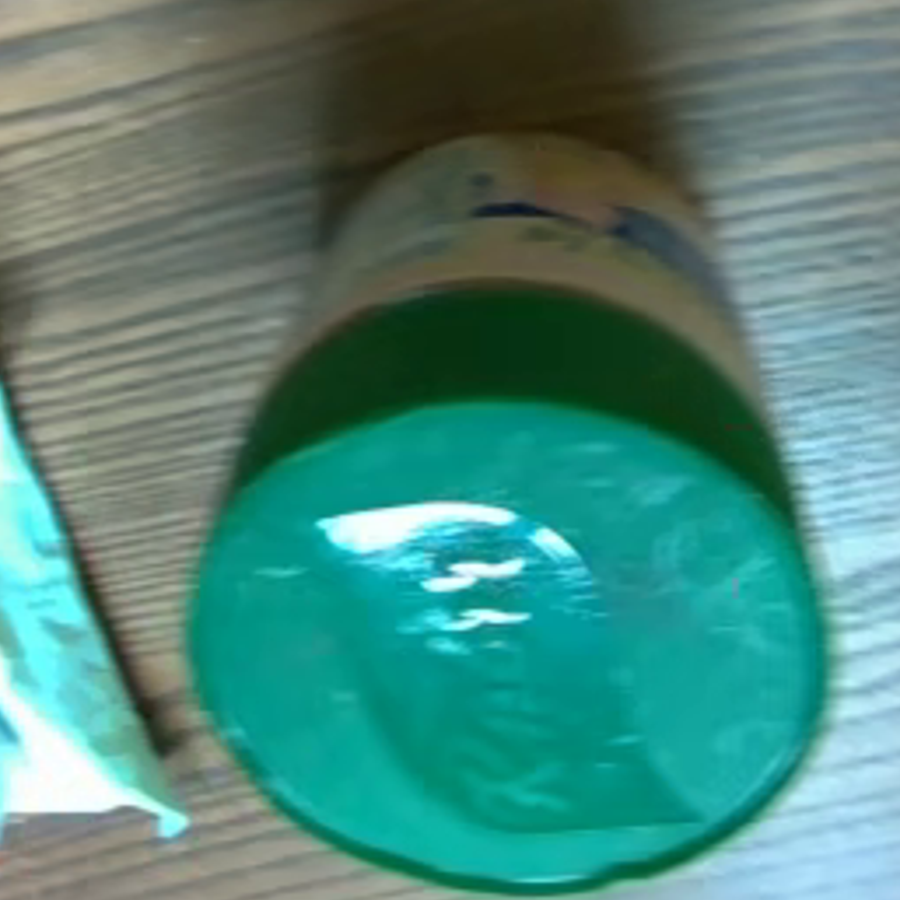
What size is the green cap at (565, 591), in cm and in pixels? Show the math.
True size: about 6.0 cm
Opposite edges: (197, 591), (814, 591)
Apparent size = 814 - 197 = 617 px
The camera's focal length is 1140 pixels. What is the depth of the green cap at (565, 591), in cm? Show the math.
Distance from the camera = focal length * true size / apparent size = 1140 * 6.0 / 617 = 11.1 cm
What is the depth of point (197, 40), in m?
0.174
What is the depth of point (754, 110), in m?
0.170
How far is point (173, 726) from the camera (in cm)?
24.1
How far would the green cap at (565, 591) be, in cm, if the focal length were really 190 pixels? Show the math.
Distance from the camera = focal length * true size / apparent size = 190 * 6.0 / 617 = 1.8 cm
